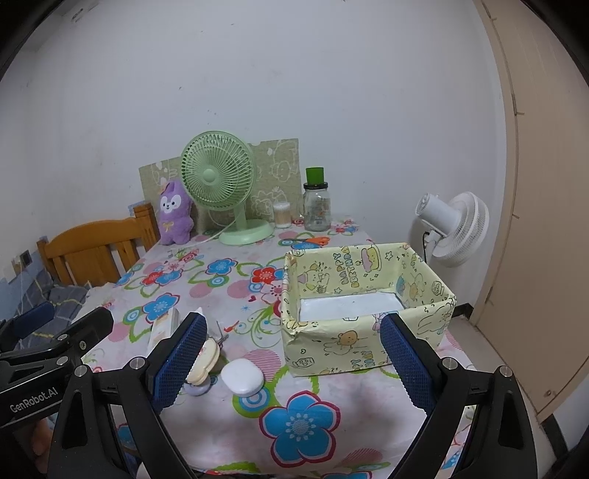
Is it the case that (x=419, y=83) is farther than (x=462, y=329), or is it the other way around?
(x=462, y=329)

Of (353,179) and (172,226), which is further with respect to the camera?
(353,179)

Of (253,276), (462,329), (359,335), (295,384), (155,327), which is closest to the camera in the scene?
(359,335)

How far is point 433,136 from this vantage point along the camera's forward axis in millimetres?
683

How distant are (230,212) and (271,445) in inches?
28.57

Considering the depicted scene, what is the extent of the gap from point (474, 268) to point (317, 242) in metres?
1.02

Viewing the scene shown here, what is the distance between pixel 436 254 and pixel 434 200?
19.6cm

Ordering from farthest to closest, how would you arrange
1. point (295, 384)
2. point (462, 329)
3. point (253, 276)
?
point (462, 329) → point (253, 276) → point (295, 384)

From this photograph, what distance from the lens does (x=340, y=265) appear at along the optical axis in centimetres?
34.4

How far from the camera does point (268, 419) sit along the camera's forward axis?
0.20 meters

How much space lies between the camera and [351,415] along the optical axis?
7.63 inches

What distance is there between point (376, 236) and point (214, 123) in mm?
729

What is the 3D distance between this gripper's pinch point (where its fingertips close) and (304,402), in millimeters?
160

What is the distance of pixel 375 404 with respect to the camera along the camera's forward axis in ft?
0.66

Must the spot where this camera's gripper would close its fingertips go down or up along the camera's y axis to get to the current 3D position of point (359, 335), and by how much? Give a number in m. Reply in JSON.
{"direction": "down", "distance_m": 0.044}

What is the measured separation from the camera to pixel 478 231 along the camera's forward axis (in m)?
0.54

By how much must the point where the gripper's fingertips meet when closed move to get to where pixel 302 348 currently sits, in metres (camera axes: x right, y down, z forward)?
(0.008, 0.061, 0.087)

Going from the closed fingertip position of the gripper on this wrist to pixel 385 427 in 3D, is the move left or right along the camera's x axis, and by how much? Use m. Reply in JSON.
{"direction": "right", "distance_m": 0.096}

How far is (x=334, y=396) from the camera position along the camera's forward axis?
220 mm

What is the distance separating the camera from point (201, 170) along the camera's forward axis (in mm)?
507

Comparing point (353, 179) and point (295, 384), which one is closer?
point (295, 384)

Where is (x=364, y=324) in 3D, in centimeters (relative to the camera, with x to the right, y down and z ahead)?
(6.8, 6.8, 20.0)

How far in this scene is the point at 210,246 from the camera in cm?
65.1

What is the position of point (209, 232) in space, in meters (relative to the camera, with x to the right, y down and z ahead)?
(-0.294, -0.069, 0.764)

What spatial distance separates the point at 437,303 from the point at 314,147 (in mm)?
648

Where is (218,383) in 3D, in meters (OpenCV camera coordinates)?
(-0.096, 0.167, 0.244)

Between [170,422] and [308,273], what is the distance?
290 millimetres
